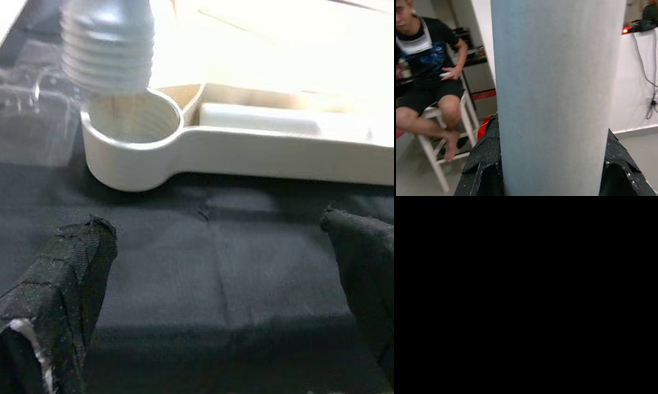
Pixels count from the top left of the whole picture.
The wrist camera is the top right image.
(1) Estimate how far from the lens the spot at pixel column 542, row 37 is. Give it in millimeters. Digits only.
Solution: 53
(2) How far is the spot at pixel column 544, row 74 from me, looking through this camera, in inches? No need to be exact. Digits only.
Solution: 2
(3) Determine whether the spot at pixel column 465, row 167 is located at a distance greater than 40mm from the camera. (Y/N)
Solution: Y
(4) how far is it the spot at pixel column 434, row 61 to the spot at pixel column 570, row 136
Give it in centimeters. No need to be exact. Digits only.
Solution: 128
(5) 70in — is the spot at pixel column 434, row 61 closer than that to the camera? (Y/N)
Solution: Y
